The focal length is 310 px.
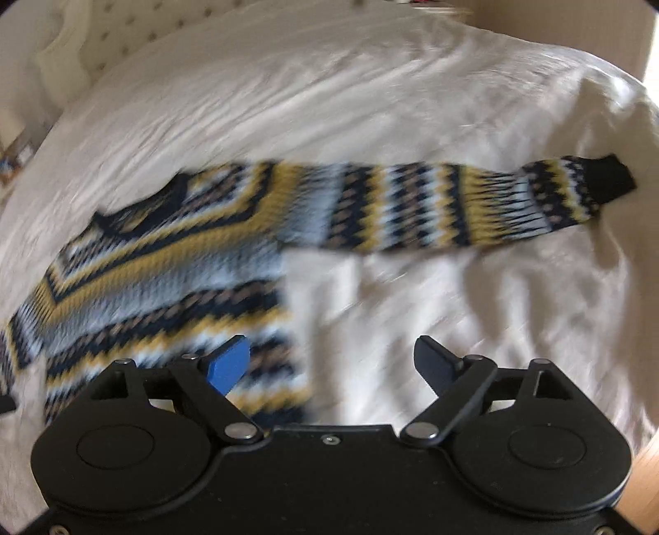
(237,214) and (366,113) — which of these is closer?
(237,214)

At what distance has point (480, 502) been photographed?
3.6 cm

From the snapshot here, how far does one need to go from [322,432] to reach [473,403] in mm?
38

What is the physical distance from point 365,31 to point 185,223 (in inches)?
30.01

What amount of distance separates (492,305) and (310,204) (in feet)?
0.678

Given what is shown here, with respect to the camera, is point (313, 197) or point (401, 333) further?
point (313, 197)

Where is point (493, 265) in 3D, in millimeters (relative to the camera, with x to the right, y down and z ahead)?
(147, -7, 252)

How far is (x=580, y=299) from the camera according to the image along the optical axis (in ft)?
0.665

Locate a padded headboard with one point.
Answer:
[103,37]

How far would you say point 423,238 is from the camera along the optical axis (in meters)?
0.274

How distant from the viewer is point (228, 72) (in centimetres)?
64.2

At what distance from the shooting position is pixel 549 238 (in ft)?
0.785

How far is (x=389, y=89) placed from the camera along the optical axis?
17.22 inches

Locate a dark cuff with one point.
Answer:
(612, 177)

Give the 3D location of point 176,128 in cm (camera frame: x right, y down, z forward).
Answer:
(-31.6, -29.4, 50.7)

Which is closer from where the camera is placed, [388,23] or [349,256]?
[349,256]

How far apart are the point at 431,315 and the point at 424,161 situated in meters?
0.185

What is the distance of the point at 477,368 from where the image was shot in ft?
0.277

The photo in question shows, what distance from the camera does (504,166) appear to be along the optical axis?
0.302 metres
